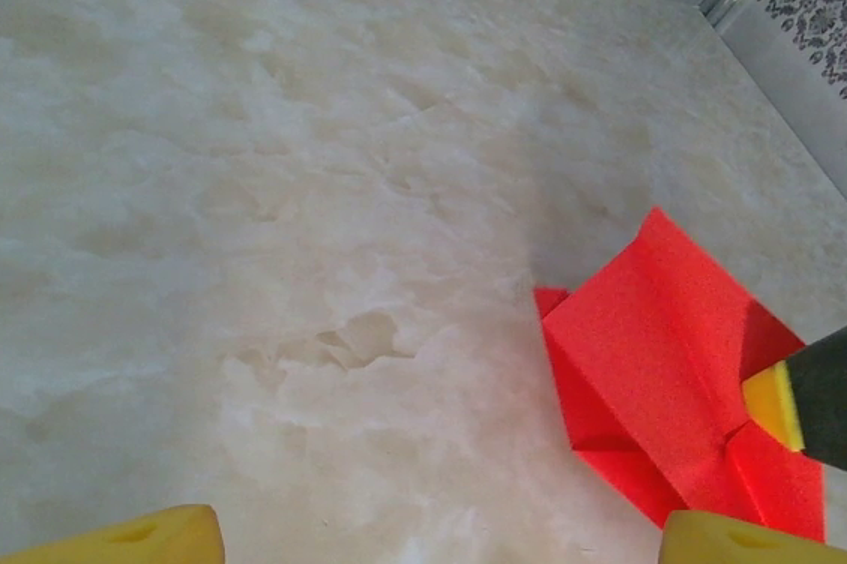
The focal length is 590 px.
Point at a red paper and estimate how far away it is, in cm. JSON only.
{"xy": [658, 339], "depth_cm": 25.6}
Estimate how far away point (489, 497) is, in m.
0.26
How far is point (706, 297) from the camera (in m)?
0.25
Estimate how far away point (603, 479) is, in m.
0.29
